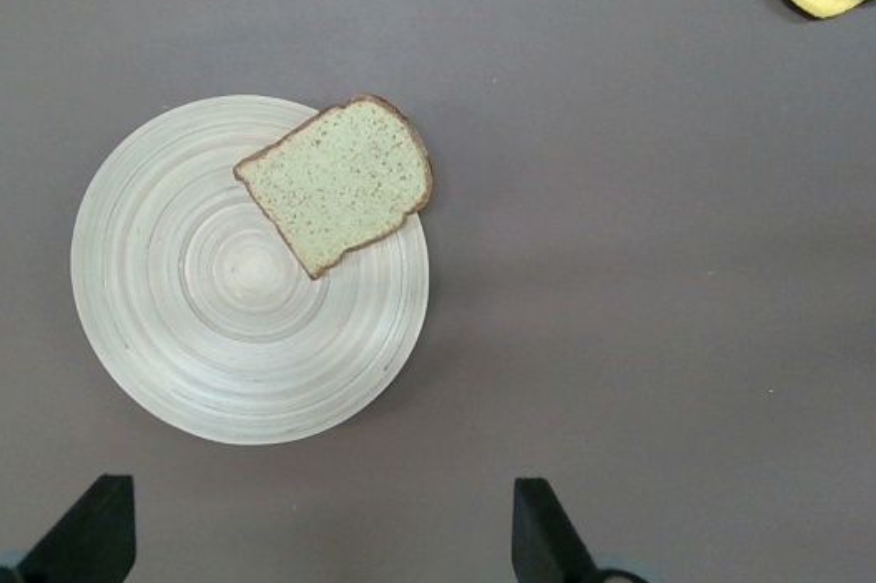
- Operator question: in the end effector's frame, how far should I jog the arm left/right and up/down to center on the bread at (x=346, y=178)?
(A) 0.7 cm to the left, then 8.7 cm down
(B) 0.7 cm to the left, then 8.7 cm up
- (B)
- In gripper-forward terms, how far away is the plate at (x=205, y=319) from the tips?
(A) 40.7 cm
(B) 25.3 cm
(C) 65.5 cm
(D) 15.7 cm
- (A)
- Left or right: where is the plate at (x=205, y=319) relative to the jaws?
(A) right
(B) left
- (B)
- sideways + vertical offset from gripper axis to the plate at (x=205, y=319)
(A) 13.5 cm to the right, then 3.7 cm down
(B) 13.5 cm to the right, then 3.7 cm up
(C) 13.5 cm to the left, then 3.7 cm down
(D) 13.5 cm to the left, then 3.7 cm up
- (C)
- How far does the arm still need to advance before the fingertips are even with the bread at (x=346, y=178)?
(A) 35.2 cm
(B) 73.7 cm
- (A)
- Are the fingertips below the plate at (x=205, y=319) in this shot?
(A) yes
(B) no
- (A)
